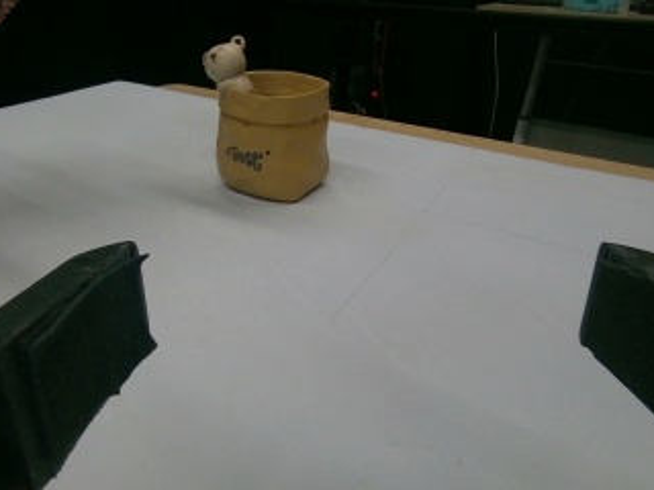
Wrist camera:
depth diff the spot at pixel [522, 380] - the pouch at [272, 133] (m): -0.104
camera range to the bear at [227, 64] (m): 0.288
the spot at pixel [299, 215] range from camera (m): 0.308
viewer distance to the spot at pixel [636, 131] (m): 1.480
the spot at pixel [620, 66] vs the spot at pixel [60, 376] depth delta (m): 1.375
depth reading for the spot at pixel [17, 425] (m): 0.056
